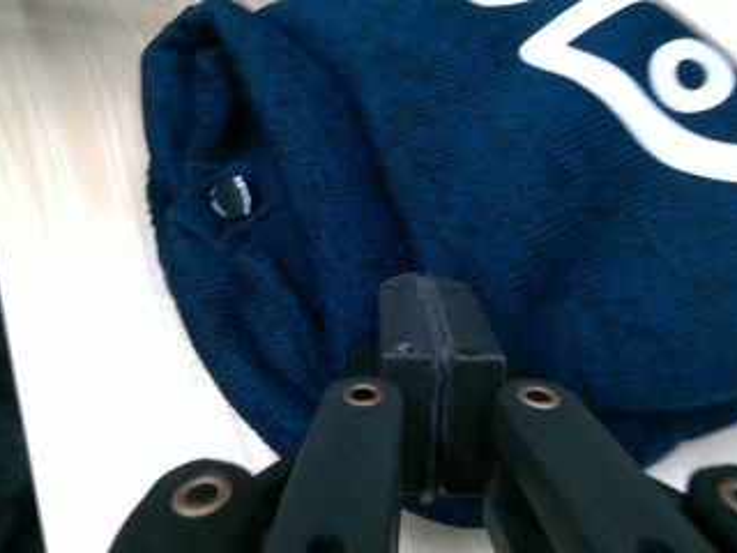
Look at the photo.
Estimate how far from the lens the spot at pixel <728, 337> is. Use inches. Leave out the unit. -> 3.8
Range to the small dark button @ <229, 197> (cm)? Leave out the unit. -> 14.1
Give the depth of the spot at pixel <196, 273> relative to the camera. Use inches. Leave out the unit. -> 5.4
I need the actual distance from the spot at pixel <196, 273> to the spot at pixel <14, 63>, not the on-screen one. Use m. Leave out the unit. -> 0.195
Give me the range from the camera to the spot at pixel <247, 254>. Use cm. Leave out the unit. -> 13.6
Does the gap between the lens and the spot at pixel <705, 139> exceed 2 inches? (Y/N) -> Y
